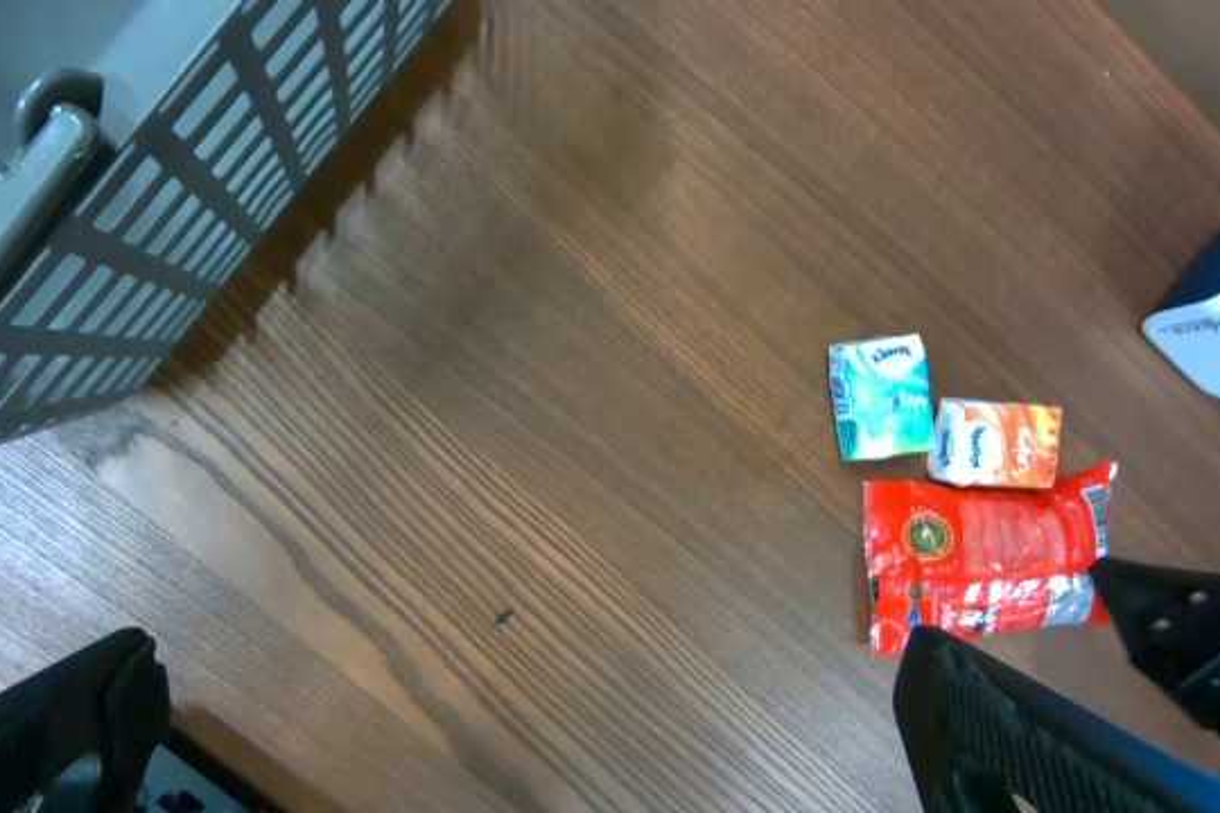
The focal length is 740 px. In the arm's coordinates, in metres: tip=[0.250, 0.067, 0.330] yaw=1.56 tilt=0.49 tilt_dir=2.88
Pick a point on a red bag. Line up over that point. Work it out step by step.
Red bag: at (979, 554)
Going straight down, the gripper lands at: (456, 473)
Error right in the image ≈ 0.319 m
Error up in the image ≈ -0.048 m
Image right, in the arm's axes = (cos(yaw), sin(yaw)) = (cos(1.56), sin(1.56)) = (0.011, 1.000)
Image up, in the arm's axes = (-sin(yaw), cos(yaw)) = (-1.000, 0.011)
Move = error right × image right + error up × image up = 0.319 × (0.011, 1.000) + (-0.048) × (-1.000, 0.011) = (0.052, 0.318) m
New position = tip + move = (0.250, 0.067) + (0.052, 0.318) = (0.302, 0.385) m
Distance to move = √(0.052² + 0.318²) = 0.322 m
Lined up to begin with (within 0.02 m)? 0.322 ≥ 0.02, so no
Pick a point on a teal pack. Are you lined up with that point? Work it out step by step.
Teal pack: at (879, 364)
Going straight down, the gripper lands at: (456, 473)
Error right in the image ≈ 0.250 m
Error up in the image ≈ 0.068 m
Image right, in the arm's axes = (cos(yaw), sin(yaw)) = (cos(1.56), sin(1.56)) = (0.011, 1.000)
Image up, in the arm's axes = (-sin(yaw), cos(yaw)) = (-1.000, 0.011)
Move = error right × image right + error up × image up = 0.250 × (0.011, 1.000) + 0.068 × (-1.000, 0.011) = (-0.065, 0.251) m
New position = tip + move = (0.250, 0.067) + (-0.065, 0.251) = (0.185, 0.318) m
Distance to move = √((-0.065)² + 0.251²) = 0.259 m
Lined up (within 0.02 m)? 0.259 ≥ 0.02, so no
